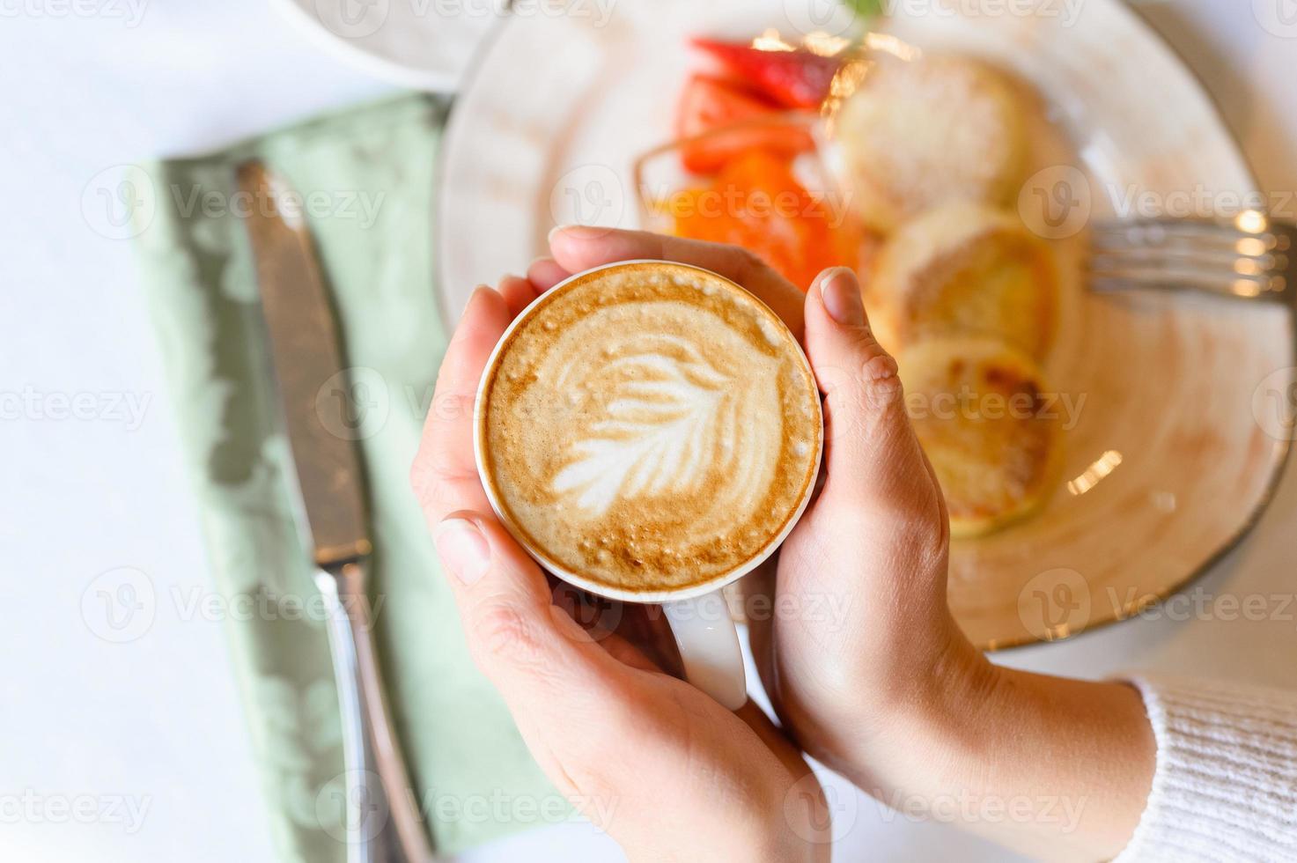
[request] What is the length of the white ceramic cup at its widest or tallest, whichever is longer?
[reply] 10.3cm
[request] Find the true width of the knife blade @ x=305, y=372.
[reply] 2.0cm
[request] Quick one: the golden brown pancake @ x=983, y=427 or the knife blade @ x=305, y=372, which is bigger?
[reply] the knife blade
